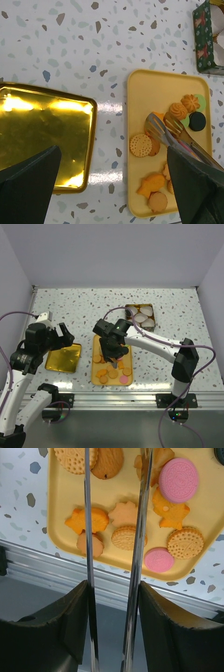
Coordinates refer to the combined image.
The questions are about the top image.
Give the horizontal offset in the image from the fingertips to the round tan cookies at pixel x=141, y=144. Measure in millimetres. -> right 45 millimetres
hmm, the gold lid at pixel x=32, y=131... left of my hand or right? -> left
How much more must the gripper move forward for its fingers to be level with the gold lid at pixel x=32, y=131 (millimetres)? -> 120 millimetres
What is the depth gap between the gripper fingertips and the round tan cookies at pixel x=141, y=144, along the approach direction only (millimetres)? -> 132 millimetres
